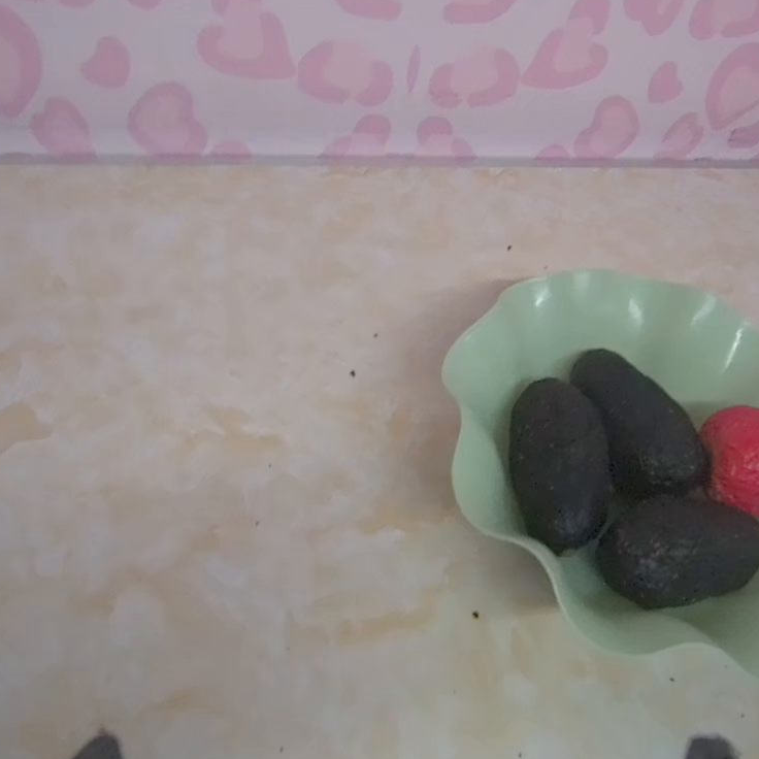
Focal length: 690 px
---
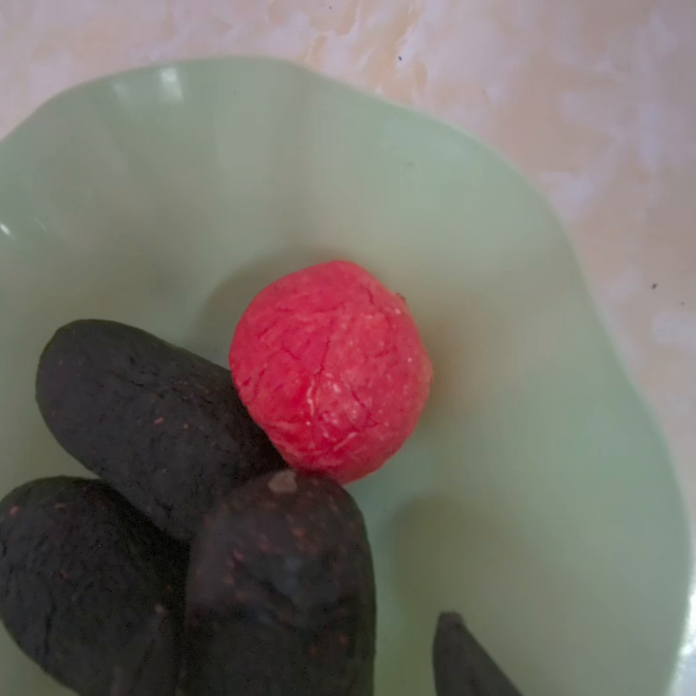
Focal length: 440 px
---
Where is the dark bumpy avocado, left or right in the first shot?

right

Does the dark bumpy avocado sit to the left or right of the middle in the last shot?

left

